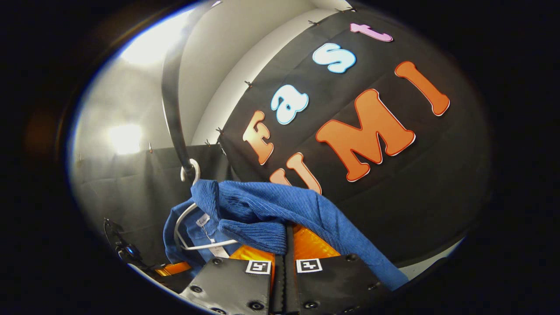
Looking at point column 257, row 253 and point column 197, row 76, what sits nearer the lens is point column 257, row 253.
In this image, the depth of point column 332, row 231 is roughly 13.4 centimeters.
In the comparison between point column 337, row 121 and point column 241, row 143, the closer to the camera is point column 337, row 121.
